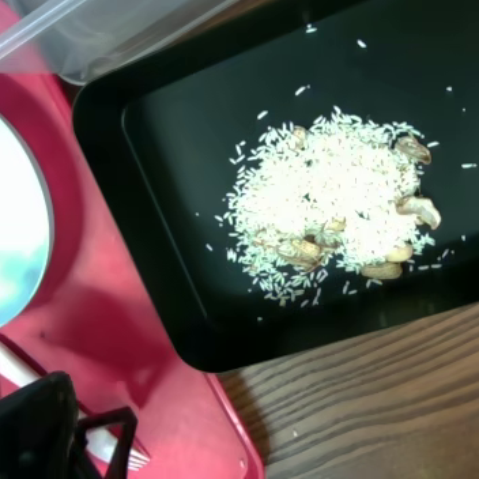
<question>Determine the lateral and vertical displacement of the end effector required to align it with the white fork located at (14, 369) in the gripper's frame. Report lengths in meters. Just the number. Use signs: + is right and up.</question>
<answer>(-0.207, -0.160)</answer>
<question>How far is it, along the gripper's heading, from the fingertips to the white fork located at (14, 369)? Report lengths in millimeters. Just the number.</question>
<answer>185</answer>
